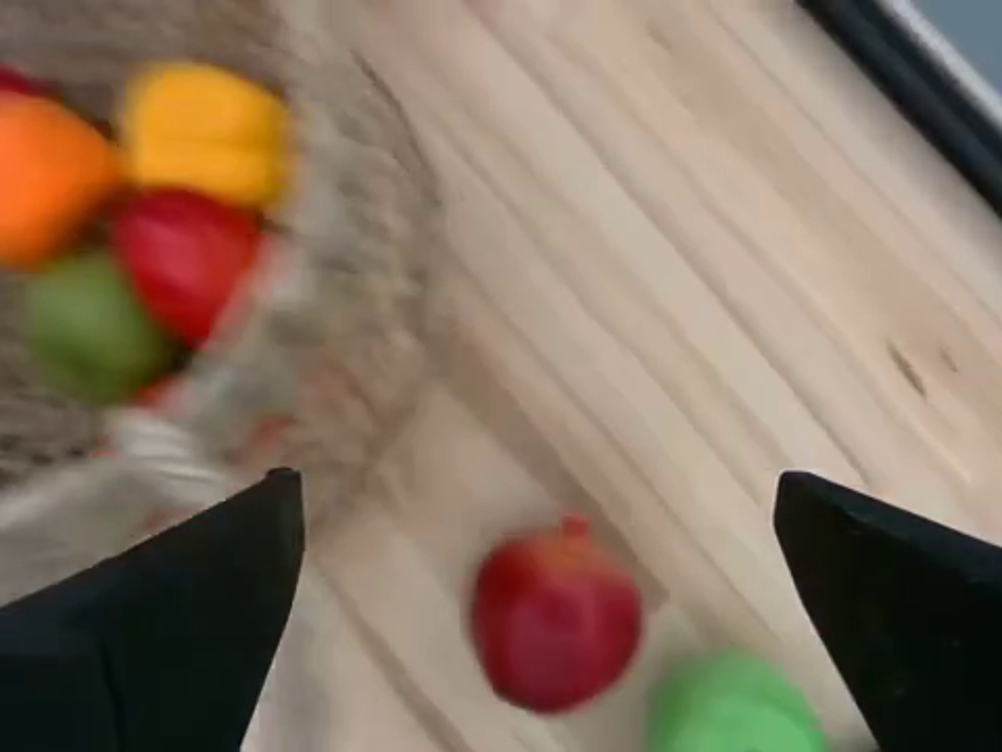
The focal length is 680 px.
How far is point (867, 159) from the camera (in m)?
0.354
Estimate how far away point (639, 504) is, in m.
0.352
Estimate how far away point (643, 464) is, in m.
0.353
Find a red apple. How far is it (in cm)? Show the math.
Location: (554, 615)
Opposite edges: (476, 647), (638, 587)
Apparent span = sqrt((638 - 476)^2 + (647 - 587)^2) = 173 px
Actual span: about 7.8 cm
Depth = focal length * actual span / apparent span = 680 * 7.8 / 173 = 30.7 cm
